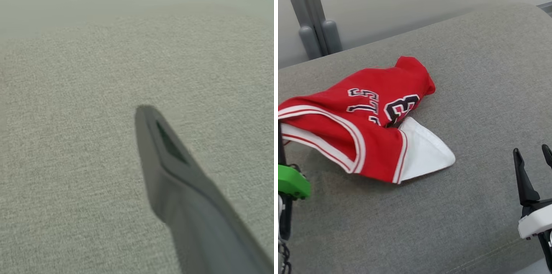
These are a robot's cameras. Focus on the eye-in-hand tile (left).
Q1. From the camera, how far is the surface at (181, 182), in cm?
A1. 8.7 cm

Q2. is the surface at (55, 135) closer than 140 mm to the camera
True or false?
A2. false

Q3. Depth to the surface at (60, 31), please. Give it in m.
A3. 0.454 m

